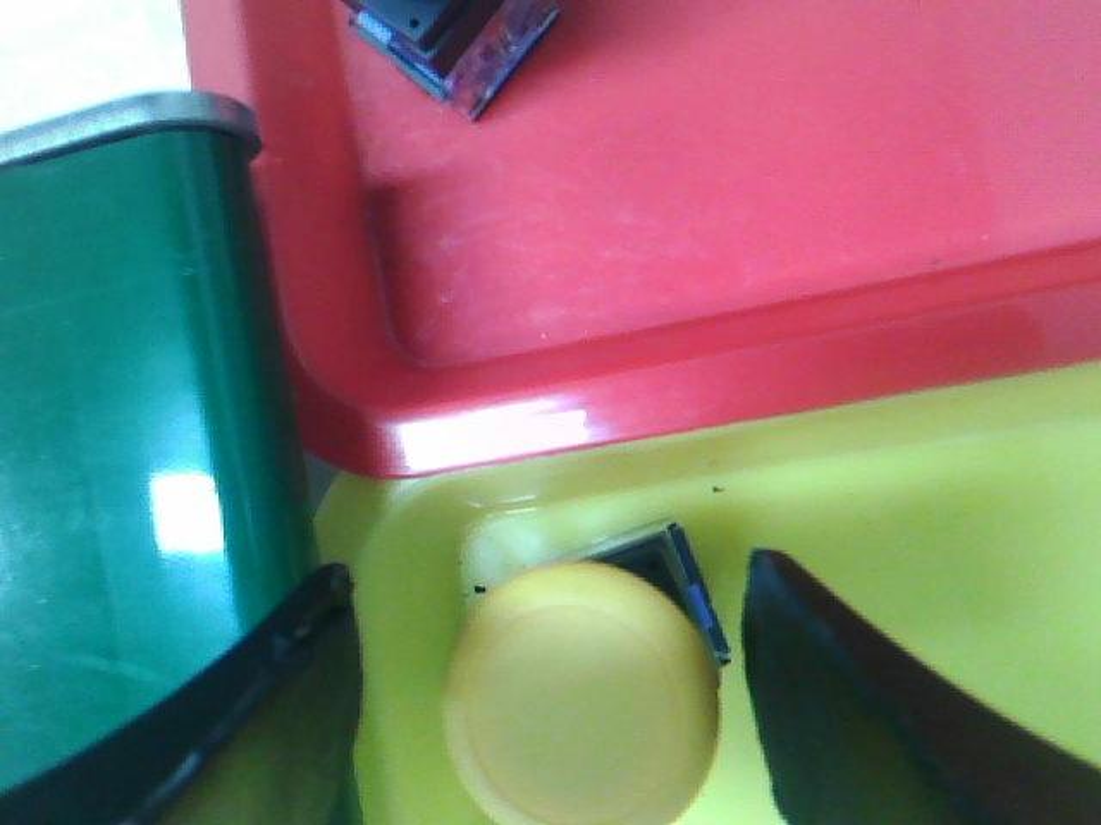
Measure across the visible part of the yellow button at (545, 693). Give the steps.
Physical span ~ 3.7 cm
Edge pixels: (446, 693), (716, 693)
Apparent span = 716 - 446 = 270 px
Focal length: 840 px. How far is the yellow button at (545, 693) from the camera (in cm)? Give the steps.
Depth = focal length * physical span / apparent span = 840 * 3.7 / 270 = 11.5 cm
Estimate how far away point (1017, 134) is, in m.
0.182
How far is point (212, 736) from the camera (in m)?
0.074
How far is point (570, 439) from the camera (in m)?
0.164
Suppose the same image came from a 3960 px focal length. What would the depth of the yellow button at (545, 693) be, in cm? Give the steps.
Depth = focal length * physical span / apparent span = 3960 * 3.7 / 270 = 54.3 cm
